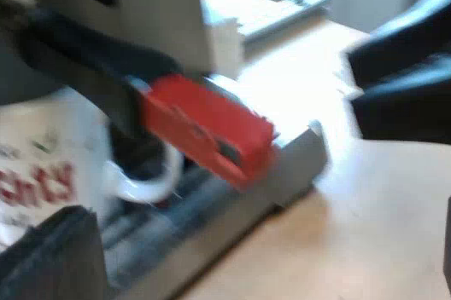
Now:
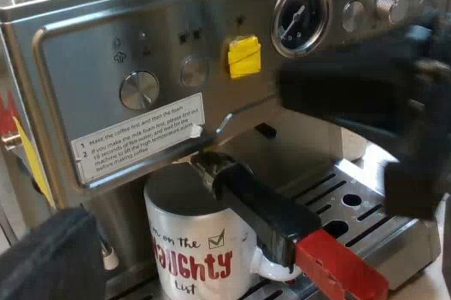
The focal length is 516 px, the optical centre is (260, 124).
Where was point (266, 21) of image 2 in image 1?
out of view
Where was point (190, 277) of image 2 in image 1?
[16, 204]
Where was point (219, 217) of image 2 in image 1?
[47, 110]
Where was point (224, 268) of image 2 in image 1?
[65, 188]
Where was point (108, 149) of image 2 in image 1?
out of view
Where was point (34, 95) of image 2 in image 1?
out of view
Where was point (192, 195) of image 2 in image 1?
[6, 87]
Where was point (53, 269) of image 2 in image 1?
on the gripper
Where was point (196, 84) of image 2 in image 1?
out of view
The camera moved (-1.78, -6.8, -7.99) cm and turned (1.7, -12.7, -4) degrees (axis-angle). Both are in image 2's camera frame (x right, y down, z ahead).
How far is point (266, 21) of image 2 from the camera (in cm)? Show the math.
In image 1: out of view, so can't triangulate
Estimated depth ~ 27.7 cm
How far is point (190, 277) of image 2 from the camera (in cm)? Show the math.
In image 1: (16, 204)
Lens distortion: small
Corrected for the turn = (16, 204) rotated by (-1.7, 12.7, 4) degrees = (139, 201)
Shift in y = 201 - 277 = -76 px
Pixels from centre = 201 - 124 = 77 px
Depth = (focal length * move down - pixels from centre * move ahead) / shift = (516 * (-6.8) - 77 * (-7.99)) / (-76) = (-3508.8 - (-615.23)) / (-76) = -2893.57 / (-76) = 38.1 cm
